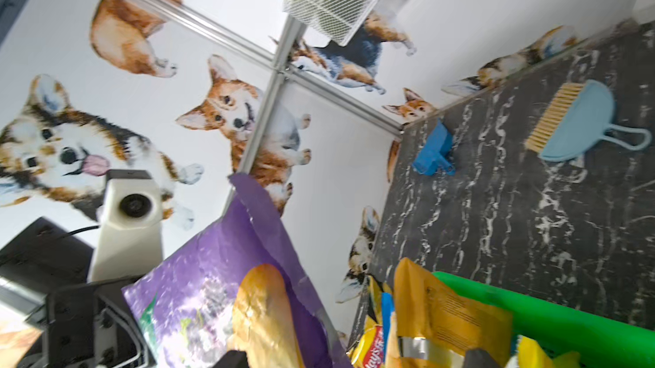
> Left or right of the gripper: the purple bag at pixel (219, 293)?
Should be left.
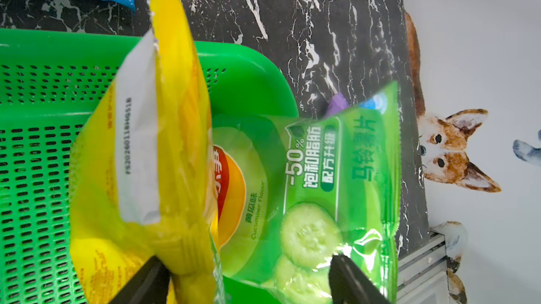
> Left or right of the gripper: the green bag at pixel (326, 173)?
Should be right.
